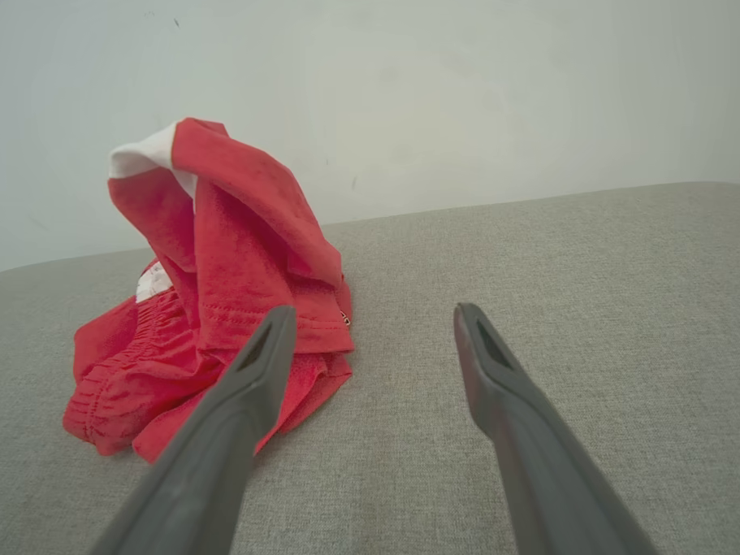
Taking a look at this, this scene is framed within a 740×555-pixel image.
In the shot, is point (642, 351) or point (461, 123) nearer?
point (642, 351)

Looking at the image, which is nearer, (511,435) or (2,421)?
(511,435)

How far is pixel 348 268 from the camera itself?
356mm

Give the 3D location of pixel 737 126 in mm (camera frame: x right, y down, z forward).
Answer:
(486, -202, 496)

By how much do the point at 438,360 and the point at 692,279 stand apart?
19.1 centimetres

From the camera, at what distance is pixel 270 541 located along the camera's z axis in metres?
0.172

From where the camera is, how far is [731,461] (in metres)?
0.156

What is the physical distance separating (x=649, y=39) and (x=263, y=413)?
619 millimetres

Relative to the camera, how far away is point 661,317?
0.233 m

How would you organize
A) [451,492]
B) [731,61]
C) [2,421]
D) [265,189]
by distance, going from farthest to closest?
[731,61]
[2,421]
[265,189]
[451,492]

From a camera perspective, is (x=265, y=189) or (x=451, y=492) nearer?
(x=451, y=492)

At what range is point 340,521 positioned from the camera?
0.173 m

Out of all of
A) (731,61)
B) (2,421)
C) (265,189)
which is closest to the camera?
(265,189)

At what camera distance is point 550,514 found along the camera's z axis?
2.20 inches

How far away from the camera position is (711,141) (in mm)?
511

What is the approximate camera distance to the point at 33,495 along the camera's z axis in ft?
0.707

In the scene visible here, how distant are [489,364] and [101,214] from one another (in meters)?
0.800

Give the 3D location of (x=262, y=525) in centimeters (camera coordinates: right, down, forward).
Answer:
(-5.1, 11.7, 17.9)

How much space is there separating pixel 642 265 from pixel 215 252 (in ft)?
0.952

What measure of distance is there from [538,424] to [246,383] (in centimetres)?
5.9

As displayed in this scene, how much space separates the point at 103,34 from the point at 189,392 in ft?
1.935

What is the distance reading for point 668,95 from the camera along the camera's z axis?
1.625ft

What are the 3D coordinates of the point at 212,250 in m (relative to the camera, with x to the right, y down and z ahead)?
(-0.073, -0.012, 0.187)
